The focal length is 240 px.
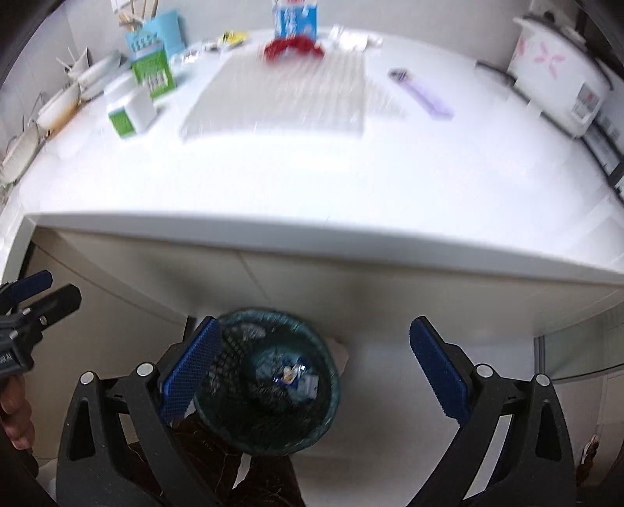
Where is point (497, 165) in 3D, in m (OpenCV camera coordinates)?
(0.156, -0.077, 0.156)

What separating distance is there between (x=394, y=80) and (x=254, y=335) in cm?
45.4

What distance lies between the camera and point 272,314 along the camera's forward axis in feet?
1.369

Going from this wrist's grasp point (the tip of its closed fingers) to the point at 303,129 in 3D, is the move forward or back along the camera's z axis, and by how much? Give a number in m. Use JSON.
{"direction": "forward", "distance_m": 0.033}

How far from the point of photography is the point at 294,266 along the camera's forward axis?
0.756 feet

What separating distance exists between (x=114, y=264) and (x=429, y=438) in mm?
1179

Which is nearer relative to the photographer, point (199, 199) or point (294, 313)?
point (199, 199)

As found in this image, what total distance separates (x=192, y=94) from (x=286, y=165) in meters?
0.195

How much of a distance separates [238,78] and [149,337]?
730mm

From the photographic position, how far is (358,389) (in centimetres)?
80.3

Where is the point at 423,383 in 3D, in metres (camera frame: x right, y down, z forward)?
(0.423, 0.519, 0.798)

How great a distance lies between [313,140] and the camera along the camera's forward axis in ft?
0.514

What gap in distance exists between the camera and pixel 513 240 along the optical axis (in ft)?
0.407

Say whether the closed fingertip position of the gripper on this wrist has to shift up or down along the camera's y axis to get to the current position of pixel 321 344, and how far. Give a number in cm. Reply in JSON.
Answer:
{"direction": "down", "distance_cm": 12.0}

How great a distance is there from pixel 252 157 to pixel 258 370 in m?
0.589

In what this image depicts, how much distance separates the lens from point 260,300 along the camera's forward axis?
1.247 feet

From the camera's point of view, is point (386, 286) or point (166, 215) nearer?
point (166, 215)

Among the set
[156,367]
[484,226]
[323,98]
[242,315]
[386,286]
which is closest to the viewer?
[156,367]

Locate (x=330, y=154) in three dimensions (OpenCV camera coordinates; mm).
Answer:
(8, -66, 150)

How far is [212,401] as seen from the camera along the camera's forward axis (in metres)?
0.378

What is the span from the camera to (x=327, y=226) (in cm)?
12.7

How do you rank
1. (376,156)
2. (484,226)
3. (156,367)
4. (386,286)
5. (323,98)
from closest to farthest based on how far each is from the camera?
(156,367) → (484,226) → (376,156) → (323,98) → (386,286)

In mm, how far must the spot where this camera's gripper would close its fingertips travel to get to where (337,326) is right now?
379

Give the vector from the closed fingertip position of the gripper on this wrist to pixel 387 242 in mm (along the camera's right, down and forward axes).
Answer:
(38, -43, 3)

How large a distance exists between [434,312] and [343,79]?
33.0 cm

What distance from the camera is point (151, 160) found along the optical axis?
15.7 cm

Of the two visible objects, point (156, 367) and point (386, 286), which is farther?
point (386, 286)
